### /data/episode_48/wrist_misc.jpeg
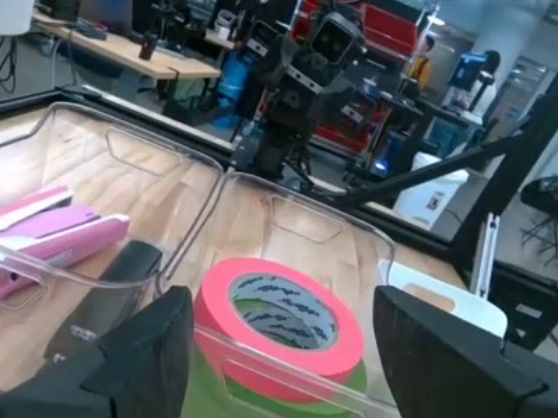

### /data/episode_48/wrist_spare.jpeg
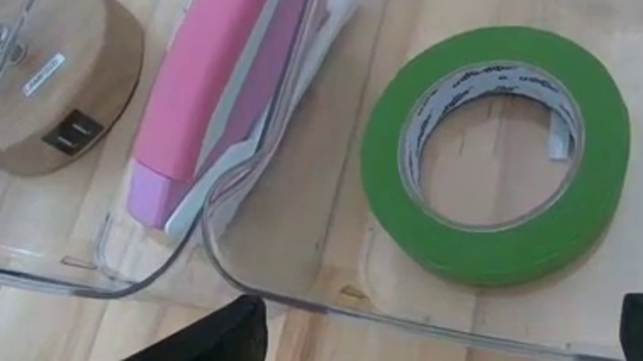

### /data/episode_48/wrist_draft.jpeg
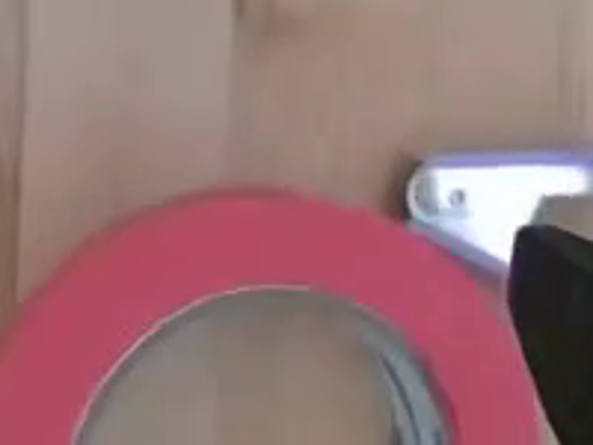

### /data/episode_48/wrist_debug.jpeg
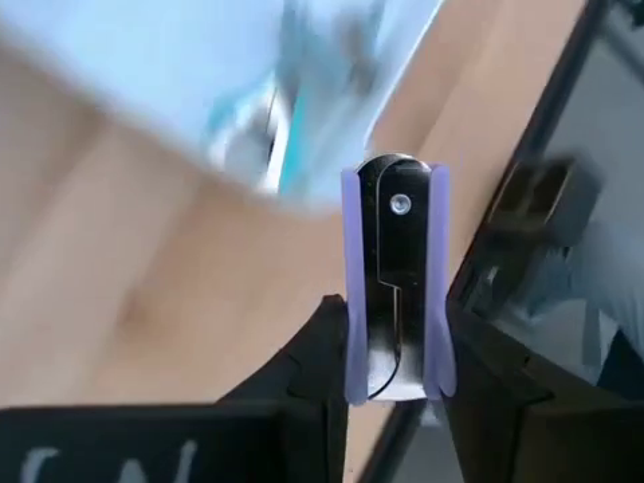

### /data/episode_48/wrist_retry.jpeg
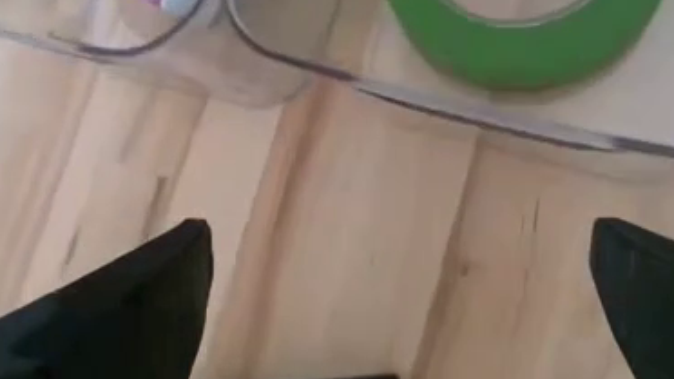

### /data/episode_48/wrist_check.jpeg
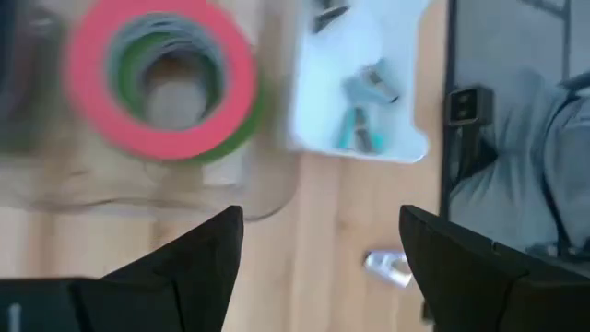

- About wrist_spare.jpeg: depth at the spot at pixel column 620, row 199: 22.2 centimeters.
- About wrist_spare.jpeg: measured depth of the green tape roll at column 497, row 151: 25.5 centimeters.
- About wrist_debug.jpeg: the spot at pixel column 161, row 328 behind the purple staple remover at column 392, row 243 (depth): 10.7 centimeters.
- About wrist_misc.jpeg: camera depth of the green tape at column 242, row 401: 26.8 centimeters.
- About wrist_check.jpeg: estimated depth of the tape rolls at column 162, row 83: 26.2 centimeters.
